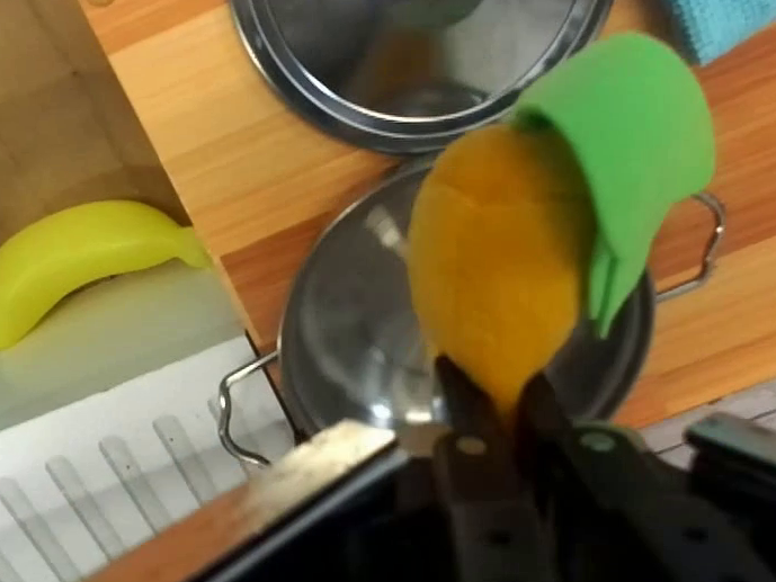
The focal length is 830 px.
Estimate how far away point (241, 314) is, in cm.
24.0
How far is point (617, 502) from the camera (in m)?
0.11
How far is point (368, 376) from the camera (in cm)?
23.4
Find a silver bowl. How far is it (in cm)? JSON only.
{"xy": [344, 304], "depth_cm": 22.6}
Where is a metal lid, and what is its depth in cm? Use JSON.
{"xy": [357, 16], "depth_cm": 20.6}
